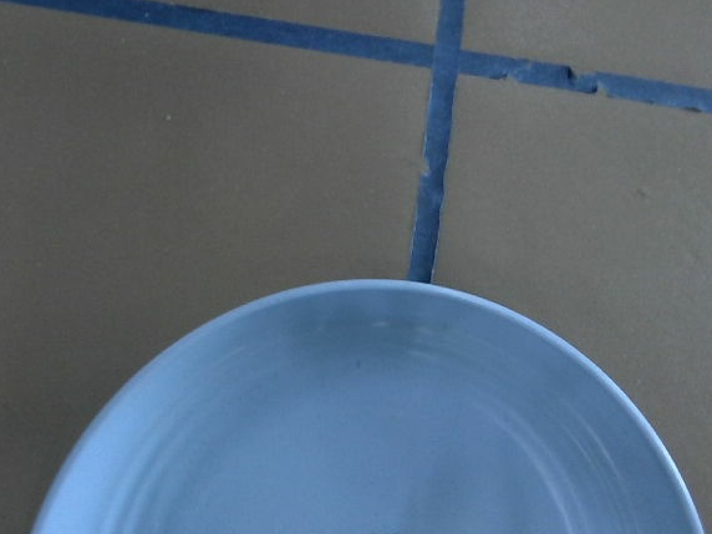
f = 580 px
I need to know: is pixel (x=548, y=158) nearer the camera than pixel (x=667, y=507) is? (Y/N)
N
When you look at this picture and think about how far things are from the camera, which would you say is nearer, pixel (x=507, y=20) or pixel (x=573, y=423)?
That's pixel (x=573, y=423).
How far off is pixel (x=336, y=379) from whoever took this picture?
Roughly 19.4 cm.
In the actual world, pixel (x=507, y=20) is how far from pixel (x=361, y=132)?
roughly 7.4 cm
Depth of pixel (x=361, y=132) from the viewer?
Around 21.3 cm.
